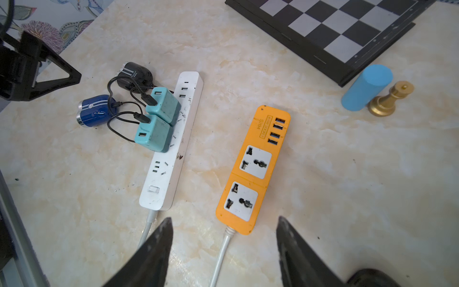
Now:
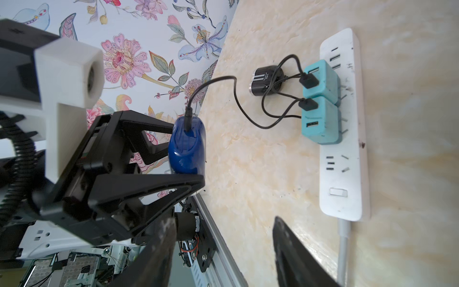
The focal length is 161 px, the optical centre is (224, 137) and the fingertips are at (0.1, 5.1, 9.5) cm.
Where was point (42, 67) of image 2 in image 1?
out of view
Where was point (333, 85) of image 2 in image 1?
[170, 109]
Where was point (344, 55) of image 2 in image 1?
[189, 90]
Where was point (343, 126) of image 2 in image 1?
[172, 141]
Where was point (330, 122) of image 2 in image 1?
[156, 136]
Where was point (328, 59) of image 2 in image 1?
[180, 88]
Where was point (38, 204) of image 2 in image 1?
out of view
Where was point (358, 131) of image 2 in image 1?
[179, 147]
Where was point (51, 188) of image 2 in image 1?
out of view
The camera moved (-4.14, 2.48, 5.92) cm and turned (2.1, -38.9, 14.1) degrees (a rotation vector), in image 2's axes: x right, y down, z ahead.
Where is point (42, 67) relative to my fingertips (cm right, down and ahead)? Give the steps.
Same point in image 1: out of view, so can't triangulate
Depth ≈ 7.8 cm
Right of the camera ≈ -8.8 cm
Down from the camera ≈ -3.2 cm
From the fingertips = (right, down, depth) - fingertips = (-8.8, -3.2, 7.8) - (0.1, 5.1, 9.5) = (-8.9, -8.3, -1.7) cm
Between the fingers? no
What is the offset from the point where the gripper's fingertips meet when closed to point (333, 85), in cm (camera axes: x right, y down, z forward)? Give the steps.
Same point in image 1: (170, 109)
Lens distortion: small
Without the rotation = (170, 109) rotated by (-2.1, 38.9, -14.1) degrees = (278, 115)
Parallax in x = 278 - 333 = -55 px
Pixels from centre = 278 - 224 = 54 px
Depth = (focal length × move right - pixels from centre × move ahead) / parallax = (161 × (-4.14) - 54 × 5.92) / (-55) = (-666.54 - 319.68) / (-55) = -986.22 / (-55) = 17.9 cm
Right of the camera ≈ 12.2 cm
Down from the camera ≈ -5.5 cm
From the fingertips = (right, down, depth) - fingertips = (12.2, -5.5, 17.9) - (0.1, 5.1, 9.5) = (12.1, -10.6, 8.4) cm
Between the fingers? no
